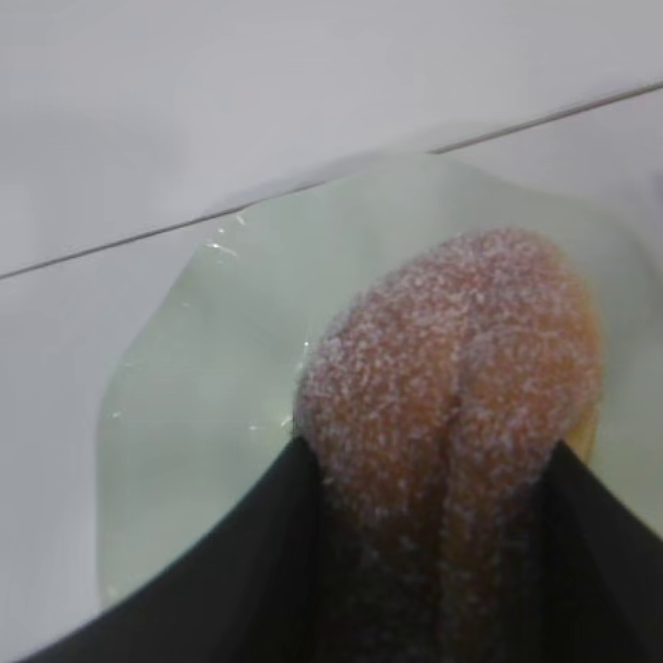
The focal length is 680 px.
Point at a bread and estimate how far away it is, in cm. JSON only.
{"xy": [442, 390], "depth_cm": 9.9}
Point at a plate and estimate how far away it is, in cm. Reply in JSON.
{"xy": [199, 397], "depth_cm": 25.6}
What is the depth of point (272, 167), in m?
0.311
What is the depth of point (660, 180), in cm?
29.0
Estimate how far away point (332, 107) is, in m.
0.315
